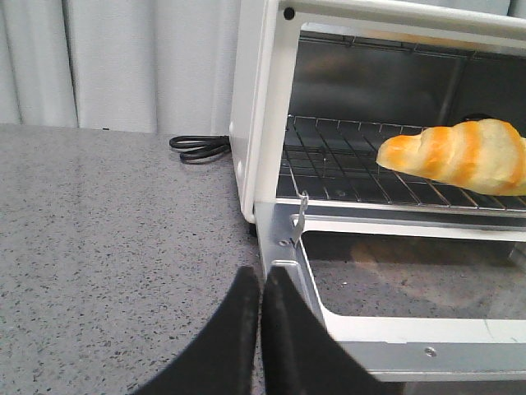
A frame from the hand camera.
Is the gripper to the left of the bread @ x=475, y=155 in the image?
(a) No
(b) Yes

(b)

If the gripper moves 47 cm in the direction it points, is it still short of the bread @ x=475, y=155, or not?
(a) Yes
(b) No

(b)

